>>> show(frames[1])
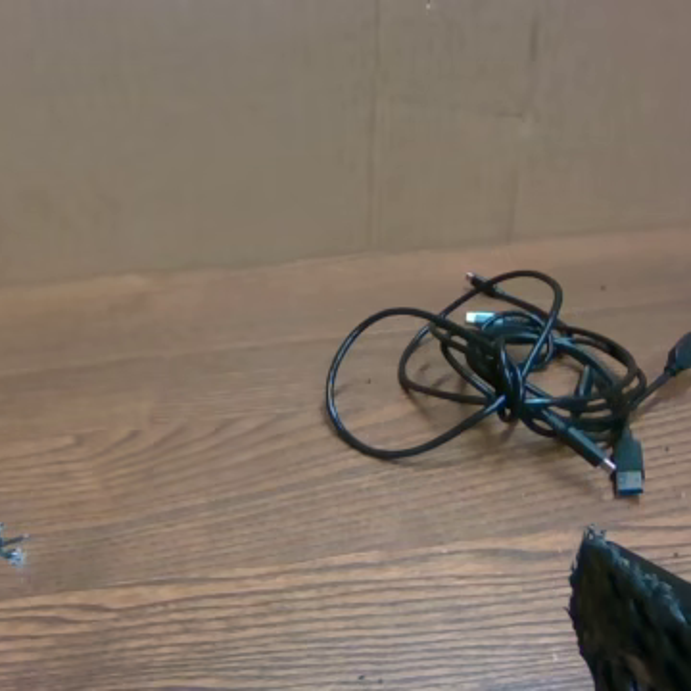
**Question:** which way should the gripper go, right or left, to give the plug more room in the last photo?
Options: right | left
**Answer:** left

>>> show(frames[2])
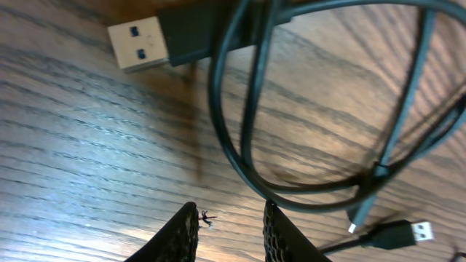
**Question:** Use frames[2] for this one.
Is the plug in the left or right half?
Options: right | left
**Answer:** left

